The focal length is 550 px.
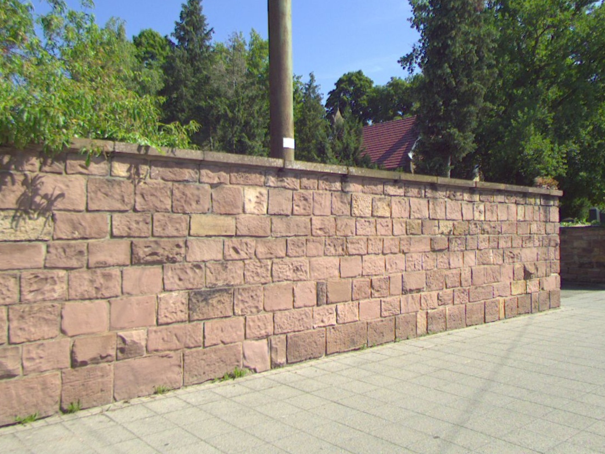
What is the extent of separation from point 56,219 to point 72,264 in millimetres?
330

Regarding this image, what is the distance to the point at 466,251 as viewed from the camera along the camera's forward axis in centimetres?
751

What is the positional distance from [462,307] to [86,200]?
5209 mm

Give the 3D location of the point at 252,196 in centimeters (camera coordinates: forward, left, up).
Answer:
(510, 47, 27)

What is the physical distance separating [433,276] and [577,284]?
8289 millimetres

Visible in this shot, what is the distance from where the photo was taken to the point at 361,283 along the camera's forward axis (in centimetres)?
607

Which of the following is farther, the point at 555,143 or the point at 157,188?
the point at 555,143

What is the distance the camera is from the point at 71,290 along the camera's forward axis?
3.96 metres

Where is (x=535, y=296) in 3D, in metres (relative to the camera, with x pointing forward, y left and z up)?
(8.82, -3.71, -1.07)

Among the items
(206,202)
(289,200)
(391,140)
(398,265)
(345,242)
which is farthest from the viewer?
(391,140)

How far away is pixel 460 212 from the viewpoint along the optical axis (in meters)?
7.42

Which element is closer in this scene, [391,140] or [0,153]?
[0,153]

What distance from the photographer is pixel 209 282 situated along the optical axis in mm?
4723

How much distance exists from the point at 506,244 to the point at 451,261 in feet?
4.77

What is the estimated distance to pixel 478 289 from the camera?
764 cm

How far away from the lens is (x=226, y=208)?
193 inches

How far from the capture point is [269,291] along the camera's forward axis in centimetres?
522

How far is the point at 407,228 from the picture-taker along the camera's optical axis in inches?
262

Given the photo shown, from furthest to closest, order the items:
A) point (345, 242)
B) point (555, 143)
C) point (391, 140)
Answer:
1. point (391, 140)
2. point (555, 143)
3. point (345, 242)

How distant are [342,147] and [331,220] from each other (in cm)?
2380

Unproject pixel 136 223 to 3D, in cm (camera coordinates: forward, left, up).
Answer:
(432, 132, 3)

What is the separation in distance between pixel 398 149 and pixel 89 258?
4638 cm

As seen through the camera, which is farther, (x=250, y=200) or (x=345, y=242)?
(x=345, y=242)
